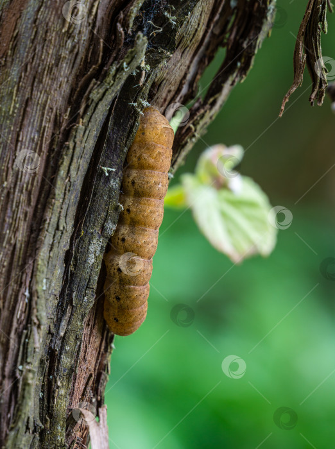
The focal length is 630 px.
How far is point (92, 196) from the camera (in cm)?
8.0
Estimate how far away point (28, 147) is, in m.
0.074
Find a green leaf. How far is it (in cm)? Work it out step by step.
Location: (232, 217)
Endpoints: (182, 176), (272, 249)
Apparent size = √((272 − 182)² + (249 − 176)²) = 116 px
Actual size ≈ 2.3 cm
Distance from the camera = focal length × actual size / apparent size = 630 × 2.3 / 116 = 12.5 cm
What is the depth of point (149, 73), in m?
0.081
